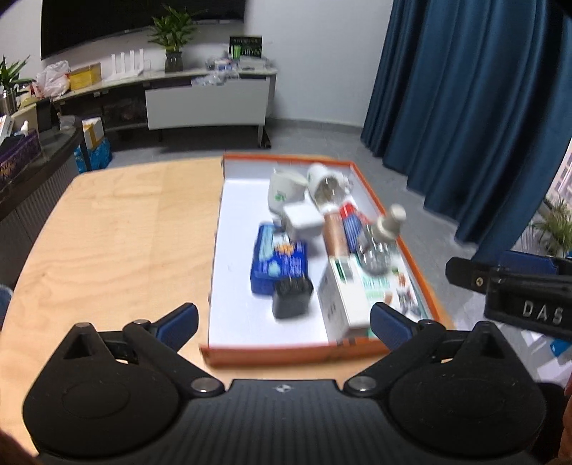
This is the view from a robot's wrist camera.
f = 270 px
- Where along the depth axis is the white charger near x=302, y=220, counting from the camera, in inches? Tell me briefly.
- 11.4 inches.
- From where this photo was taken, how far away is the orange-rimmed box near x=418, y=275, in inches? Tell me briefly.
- Roughly 10.8 inches.
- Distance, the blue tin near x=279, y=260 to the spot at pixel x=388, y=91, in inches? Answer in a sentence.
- It's about 60.5 inches.
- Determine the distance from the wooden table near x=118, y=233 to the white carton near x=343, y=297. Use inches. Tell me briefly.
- 12.2 inches
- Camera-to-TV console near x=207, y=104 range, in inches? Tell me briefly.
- Maybe 43.3 inches.
